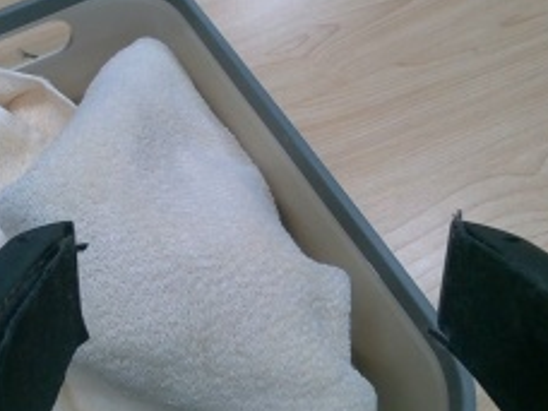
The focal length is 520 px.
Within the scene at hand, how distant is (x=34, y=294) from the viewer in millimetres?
73

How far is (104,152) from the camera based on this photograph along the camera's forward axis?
0.17 metres

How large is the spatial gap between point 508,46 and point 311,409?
0.33 meters

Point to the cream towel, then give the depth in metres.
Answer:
[179, 296], 0.150 metres

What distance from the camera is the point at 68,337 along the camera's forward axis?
0.09 meters

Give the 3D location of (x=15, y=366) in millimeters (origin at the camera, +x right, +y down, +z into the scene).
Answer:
(-35, 22, 66)

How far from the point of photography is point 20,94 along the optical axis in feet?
0.80

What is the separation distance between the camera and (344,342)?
0.580 ft

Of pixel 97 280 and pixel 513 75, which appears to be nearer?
pixel 97 280

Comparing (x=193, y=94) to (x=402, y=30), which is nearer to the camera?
(x=193, y=94)

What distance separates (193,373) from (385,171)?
0.21 metres

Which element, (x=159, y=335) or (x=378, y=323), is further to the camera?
(x=378, y=323)

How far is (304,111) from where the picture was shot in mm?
343

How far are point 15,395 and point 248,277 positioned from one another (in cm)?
9.8

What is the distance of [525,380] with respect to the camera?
3.20 inches

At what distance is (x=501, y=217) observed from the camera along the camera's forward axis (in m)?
0.32

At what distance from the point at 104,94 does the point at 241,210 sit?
7.4cm

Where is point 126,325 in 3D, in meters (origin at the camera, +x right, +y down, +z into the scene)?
(-0.043, 0.035, 0.146)
